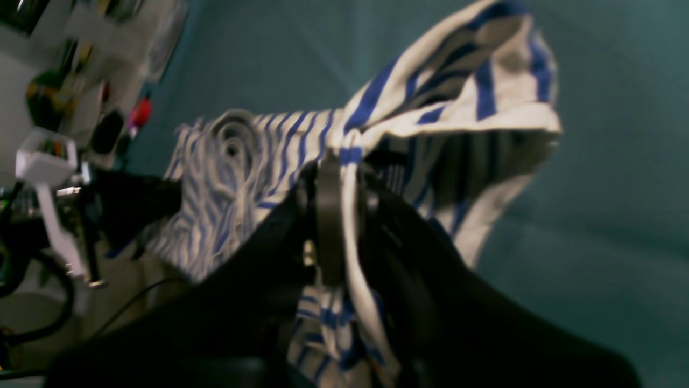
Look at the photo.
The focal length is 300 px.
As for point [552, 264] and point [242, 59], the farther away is point [242, 59].
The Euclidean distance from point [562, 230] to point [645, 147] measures 0.052 meters.
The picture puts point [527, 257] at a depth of 0.148 meters.
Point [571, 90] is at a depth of 0.157 meters.
